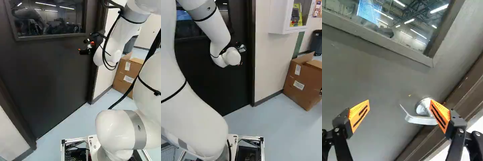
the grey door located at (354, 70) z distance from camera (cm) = 18.9
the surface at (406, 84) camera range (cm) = 24.1
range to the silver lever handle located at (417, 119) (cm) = 22.6
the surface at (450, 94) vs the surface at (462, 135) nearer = surface at (462, 135)
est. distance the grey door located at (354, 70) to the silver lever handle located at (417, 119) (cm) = 21.2
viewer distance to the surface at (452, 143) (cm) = 8.9
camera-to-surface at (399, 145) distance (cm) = 39.2
